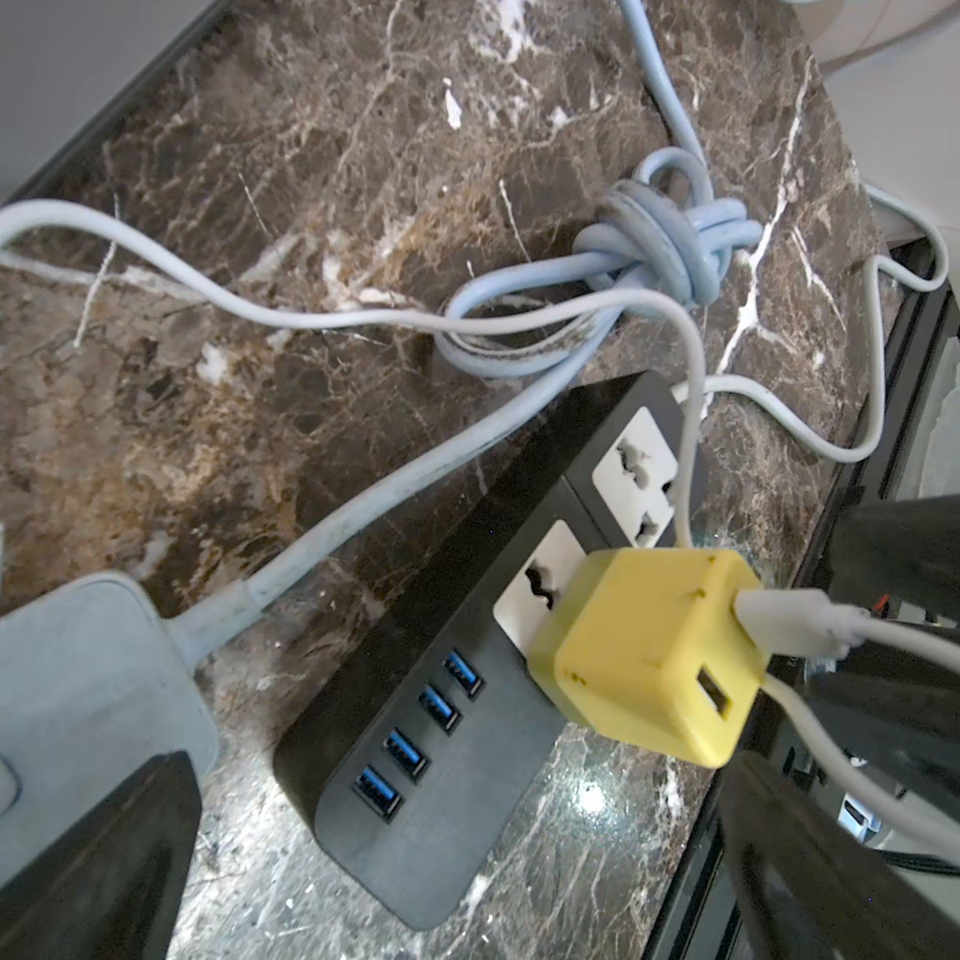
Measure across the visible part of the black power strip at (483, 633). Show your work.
Actual size ≈ 15.0 cm
Endpoints: (342, 866), (643, 373)
Size in pixels = sqrt((643 - 342)^2 + (866 - 373)^2) = 578 px
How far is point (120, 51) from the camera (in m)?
0.116
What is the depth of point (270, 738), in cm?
13.8
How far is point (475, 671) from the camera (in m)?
0.135
